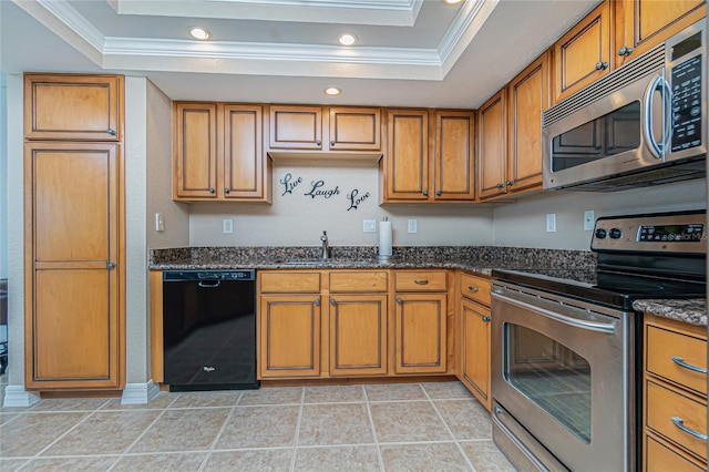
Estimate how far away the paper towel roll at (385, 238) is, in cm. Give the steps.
Edge pixels: (385, 220), (385, 257)
Real size ≈ 30.9 cm
Size in pixels = 257 − 220 = 37 px
Focal length ≈ 330 px
Distance from the camera = focal length × real size / size in pixels = 330 × 30.9 / 37 = 275.6 cm
